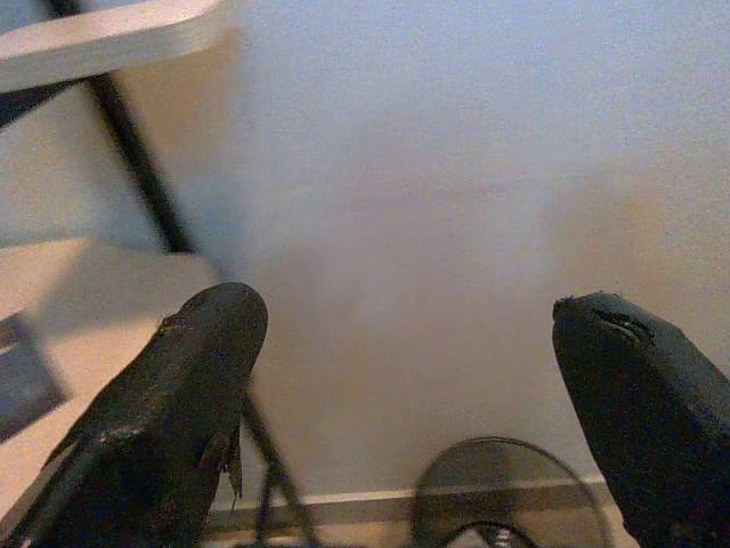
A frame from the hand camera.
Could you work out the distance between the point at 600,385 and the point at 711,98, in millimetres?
443 millimetres
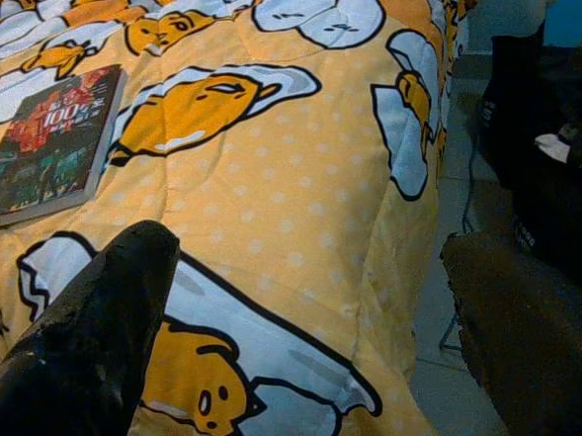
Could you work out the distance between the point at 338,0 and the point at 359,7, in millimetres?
39 millimetres
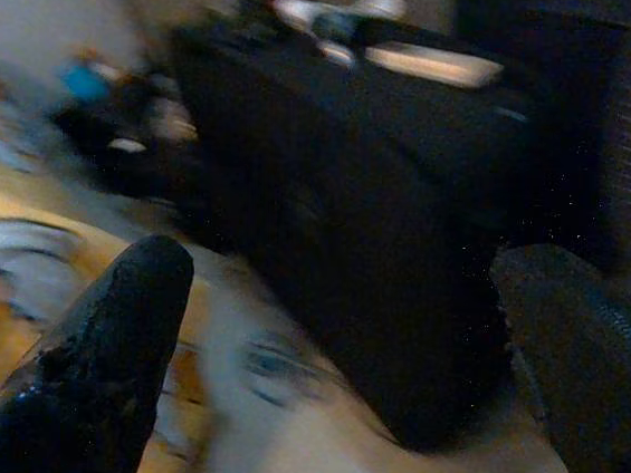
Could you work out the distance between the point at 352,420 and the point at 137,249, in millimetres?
807 millimetres
